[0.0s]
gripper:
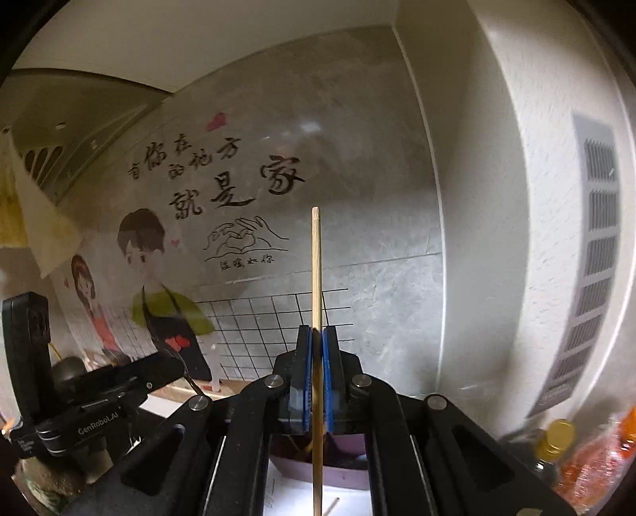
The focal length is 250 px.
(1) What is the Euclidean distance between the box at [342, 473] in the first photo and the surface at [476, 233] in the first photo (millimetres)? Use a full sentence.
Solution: The 3D distance between the box at [342, 473] in the first photo and the surface at [476, 233] in the first photo comes to 354 mm.
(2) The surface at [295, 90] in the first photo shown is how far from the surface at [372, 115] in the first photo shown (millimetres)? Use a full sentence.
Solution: In the real scene, the surface at [372, 115] in the first photo shown and the surface at [295, 90] in the first photo shown are separated by 107 mm, point to point.
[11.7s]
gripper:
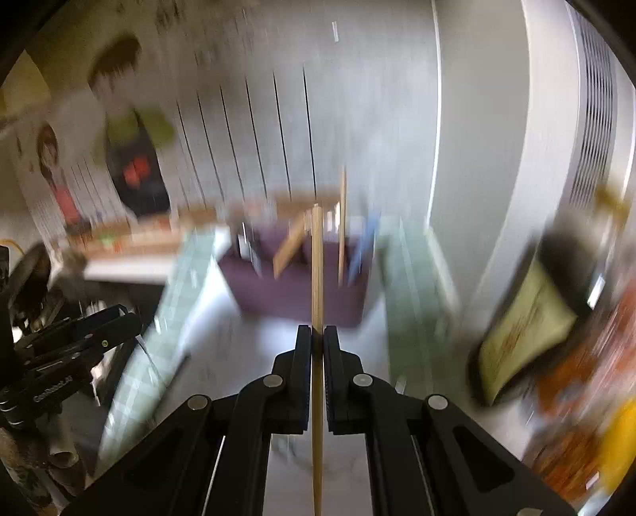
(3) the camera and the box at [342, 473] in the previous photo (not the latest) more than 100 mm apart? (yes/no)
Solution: Yes
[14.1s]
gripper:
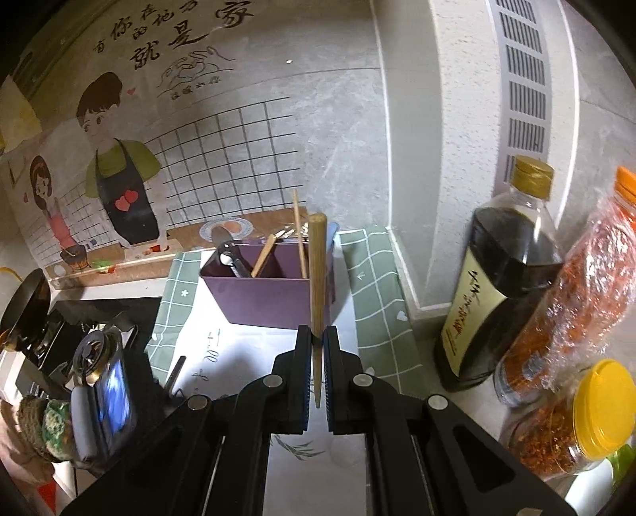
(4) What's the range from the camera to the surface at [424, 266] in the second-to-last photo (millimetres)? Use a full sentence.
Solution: The surface at [424, 266] in the second-to-last photo is at a depth of 320 mm.
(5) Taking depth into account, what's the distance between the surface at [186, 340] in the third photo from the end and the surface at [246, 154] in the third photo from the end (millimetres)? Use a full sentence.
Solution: The distance of the surface at [186, 340] in the third photo from the end from the surface at [246, 154] in the third photo from the end is about 391 mm.
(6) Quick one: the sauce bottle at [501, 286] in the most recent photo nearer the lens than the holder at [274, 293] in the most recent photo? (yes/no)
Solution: Yes
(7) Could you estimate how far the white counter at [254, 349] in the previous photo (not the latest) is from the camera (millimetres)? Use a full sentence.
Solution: The white counter at [254, 349] in the previous photo (not the latest) appears at a camera distance of 311 mm.
